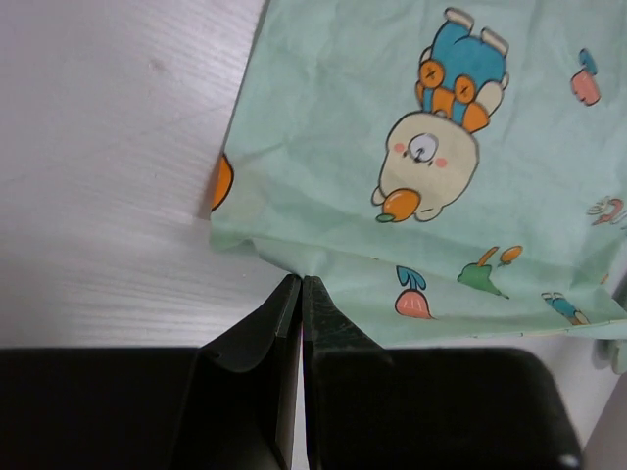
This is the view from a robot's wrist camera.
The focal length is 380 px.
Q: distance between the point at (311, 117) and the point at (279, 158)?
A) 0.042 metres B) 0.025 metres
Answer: B)
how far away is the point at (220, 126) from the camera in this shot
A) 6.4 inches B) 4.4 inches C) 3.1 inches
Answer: A)
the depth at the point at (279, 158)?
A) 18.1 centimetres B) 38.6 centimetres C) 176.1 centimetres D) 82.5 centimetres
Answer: A)
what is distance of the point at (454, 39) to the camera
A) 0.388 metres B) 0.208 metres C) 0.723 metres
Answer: B)
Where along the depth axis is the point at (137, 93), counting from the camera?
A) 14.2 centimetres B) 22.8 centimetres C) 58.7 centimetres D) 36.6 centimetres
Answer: A)
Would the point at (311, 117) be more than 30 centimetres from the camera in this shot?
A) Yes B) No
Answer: B)
